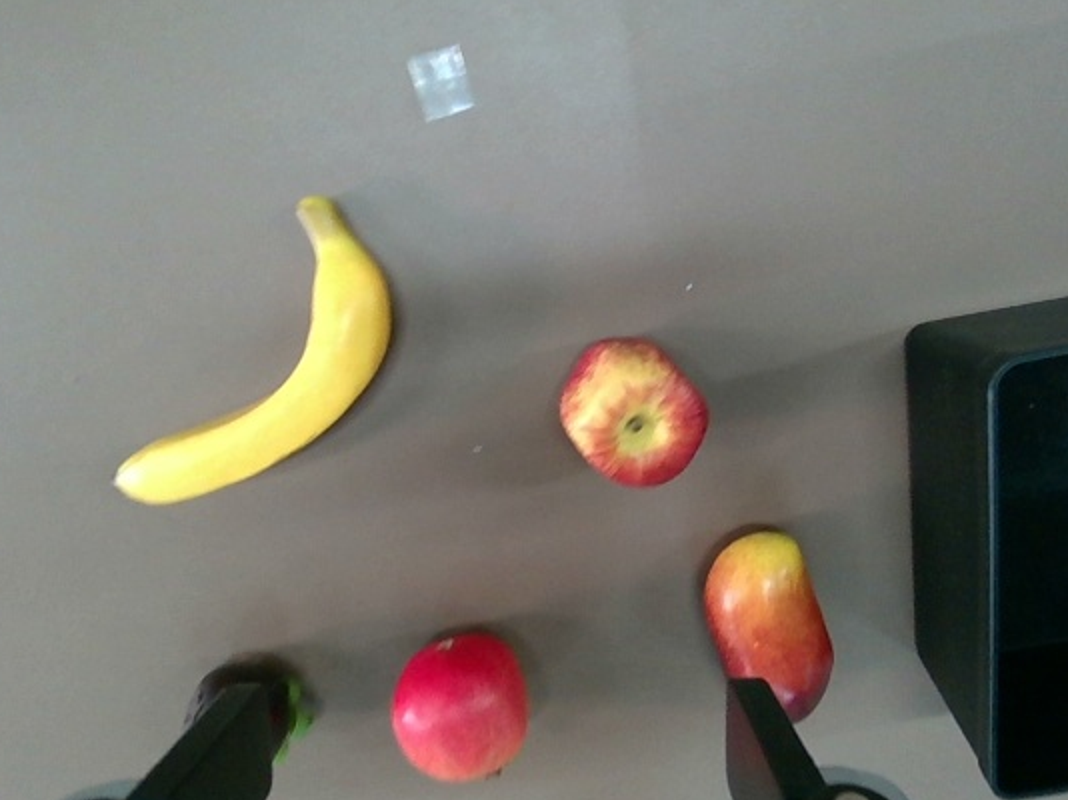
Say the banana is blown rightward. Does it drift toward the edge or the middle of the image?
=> The middle
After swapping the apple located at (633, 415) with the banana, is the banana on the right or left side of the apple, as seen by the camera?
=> Right
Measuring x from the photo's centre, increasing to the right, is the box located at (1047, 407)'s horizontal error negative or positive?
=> Positive
